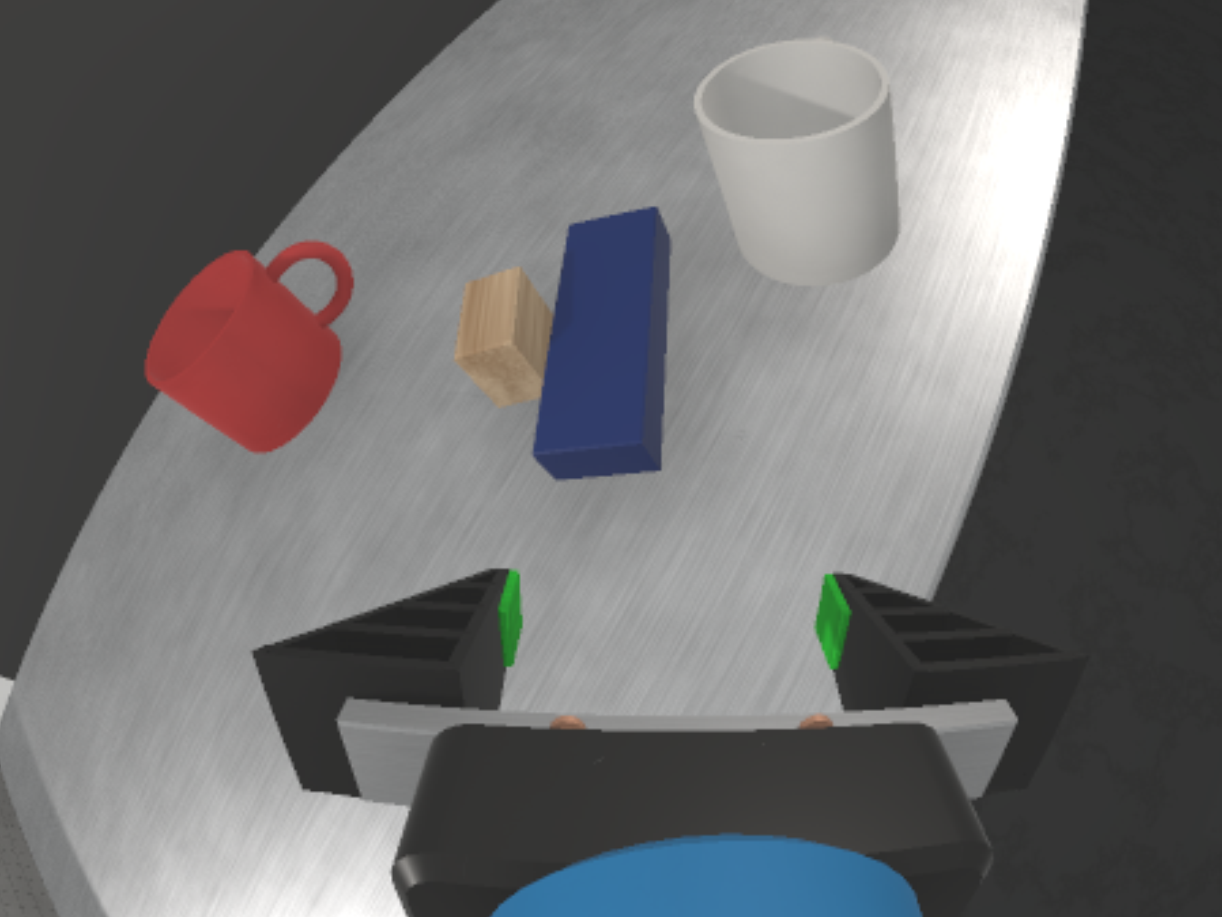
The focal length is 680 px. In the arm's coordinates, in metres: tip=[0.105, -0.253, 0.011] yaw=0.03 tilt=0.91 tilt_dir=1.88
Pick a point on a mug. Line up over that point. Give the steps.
Mug: pixel (806, 183)
Spot straight below the gripper: (750, 677)
Gap right in the picture ≈ 0.044 m
Gap up in the picture ≈ 0.160 m
Picture right, in the arm's axes = (cos(yaw), sin(yaw)) = (cos(0.03), sin(0.03)) = (1.000, 0.030)
Picture up, in the arm's axes = (-sin(yaw), cos(yaw)) = (-0.030, 1.000)
Move = gap right · picture right + gap up · picture up = 0.044 · (1.000, 0.030) + 0.160 · (-0.030, 1.000) = (0.039, 0.161) m
Target = tip + move = (0.105, -0.253) + (0.039, 0.161) = (0.144, -0.092) m
Length of the move = √(0.039² + 0.161²) = 0.166 m
Lined up before moving (within 0.02 m)? 0.166 ≥ 0.02, so no
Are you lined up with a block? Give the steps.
Block: pixel (608, 349)
Spot straight below the gripper: (750, 677)
Gap right in the picture ≈ -0.044 m
Gap up in the picture ≈ 0.126 m
Picture right, in the arm's axes = (cos(yaw), sin(yaw)) = (cos(0.03), sin(0.03)) = (1.000, 0.030)
Picture up, in the arm's axes = (-sin(yaw), cos(yaw)) = (-0.030, 1.000)
Move = gap right · picture right + gap up · picture up = -0.044 · (1.000, 0.030) + 0.126 · (-0.030, 1.000) = (-0.048, 0.125) m
Target = tip + move = (0.105, -0.253) + (-0.048, 0.125) = (0.057, -0.128) m
Length of the move = √((-0.048)² + 0.125²) = 0.134 m
Lined up (within 0.02 m)? 0.134 ≥ 0.02, so no
